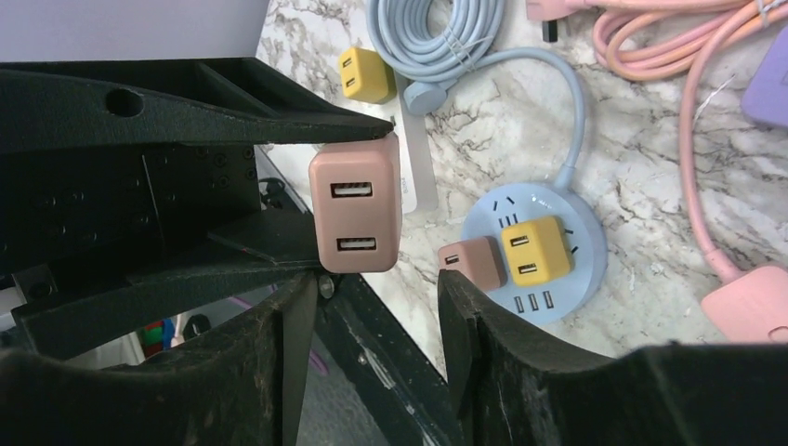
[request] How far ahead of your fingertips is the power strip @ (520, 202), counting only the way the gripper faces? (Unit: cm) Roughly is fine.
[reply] 12 centimetres
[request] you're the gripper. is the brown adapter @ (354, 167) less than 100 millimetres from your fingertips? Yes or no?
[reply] Yes
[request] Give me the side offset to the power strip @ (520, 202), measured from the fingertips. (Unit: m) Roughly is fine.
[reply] 0.10 metres to the right
